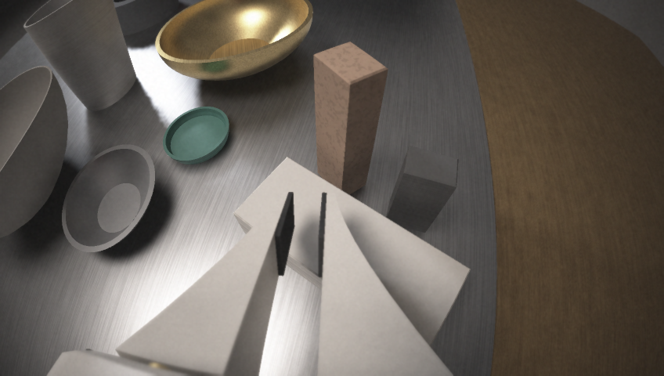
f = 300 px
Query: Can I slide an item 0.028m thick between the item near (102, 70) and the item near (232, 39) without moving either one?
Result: Yes
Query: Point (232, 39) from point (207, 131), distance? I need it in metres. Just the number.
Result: 0.134
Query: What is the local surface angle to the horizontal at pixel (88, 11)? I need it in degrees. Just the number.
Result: 85
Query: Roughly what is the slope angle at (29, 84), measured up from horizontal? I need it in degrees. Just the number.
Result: 83
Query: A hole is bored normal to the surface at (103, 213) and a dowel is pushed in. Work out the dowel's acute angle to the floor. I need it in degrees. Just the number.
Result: 90
